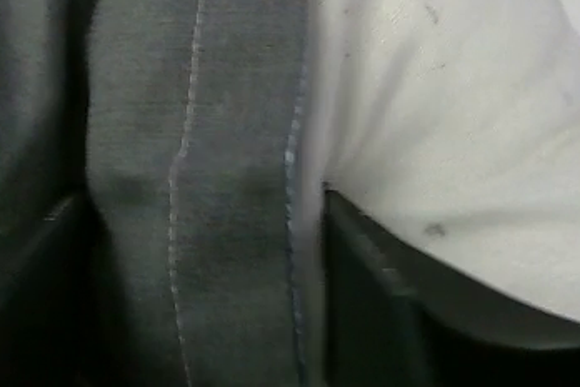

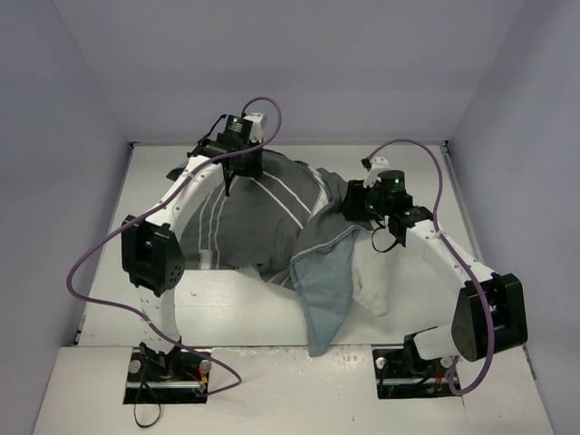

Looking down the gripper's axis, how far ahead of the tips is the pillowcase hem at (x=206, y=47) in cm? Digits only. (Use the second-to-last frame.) 3.0
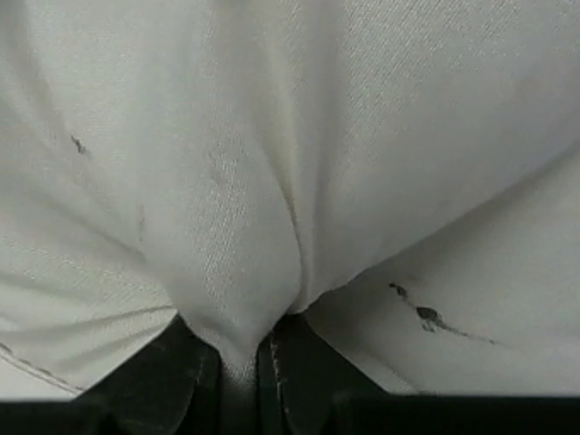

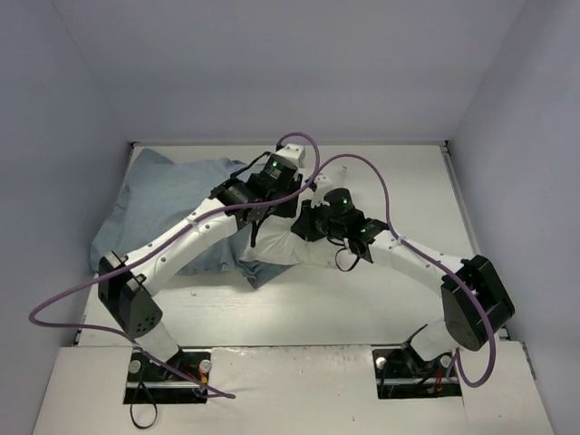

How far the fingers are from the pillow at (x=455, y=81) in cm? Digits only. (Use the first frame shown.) 7.0
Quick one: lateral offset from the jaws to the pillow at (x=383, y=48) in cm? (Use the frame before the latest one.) 2.5 right
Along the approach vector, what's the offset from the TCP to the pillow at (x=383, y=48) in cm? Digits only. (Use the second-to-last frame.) 1.4
